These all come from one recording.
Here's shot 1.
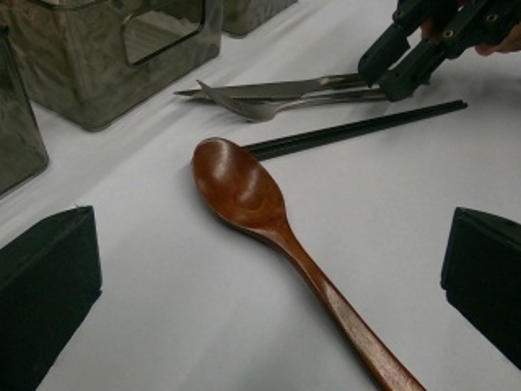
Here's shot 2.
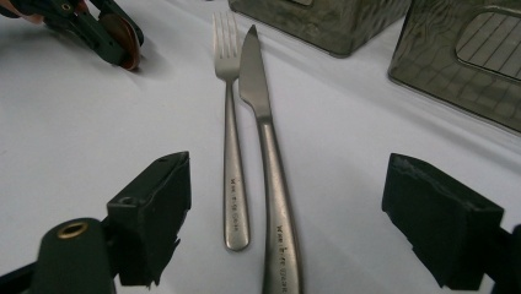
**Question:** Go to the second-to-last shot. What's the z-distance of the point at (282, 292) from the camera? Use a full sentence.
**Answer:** The point at (282, 292) has a depth from the camera of 6.4 inches.

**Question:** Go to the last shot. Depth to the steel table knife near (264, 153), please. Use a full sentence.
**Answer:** From where the picture was taken, the steel table knife near (264, 153) is about 6.3 inches away.

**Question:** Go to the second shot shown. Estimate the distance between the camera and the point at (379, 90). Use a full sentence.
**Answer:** Seen from the camera, the point at (379, 90) lies at a depth of 7.4 inches.

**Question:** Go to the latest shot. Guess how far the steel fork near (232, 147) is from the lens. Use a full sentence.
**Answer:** The range from the camera to the steel fork near (232, 147) is 6.5 inches.

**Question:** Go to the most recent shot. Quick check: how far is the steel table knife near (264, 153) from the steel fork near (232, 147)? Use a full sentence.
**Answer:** The estimated distance from the steel fork near (232, 147) to the steel table knife near (264, 153) is 0.8 inches.

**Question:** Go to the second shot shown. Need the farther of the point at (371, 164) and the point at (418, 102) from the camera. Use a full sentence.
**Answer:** Between the point at (371, 164) and the point at (418, 102), the greater distance from the camera belongs to the point at (418, 102).

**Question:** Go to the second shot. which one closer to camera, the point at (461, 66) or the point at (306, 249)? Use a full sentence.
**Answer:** Between the point at (461, 66) and the point at (306, 249), the one that comes first in depth is the point at (306, 249).

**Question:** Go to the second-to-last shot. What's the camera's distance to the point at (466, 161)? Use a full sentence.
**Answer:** The distance from the camera to the point at (466, 161) is 9.8 inches.

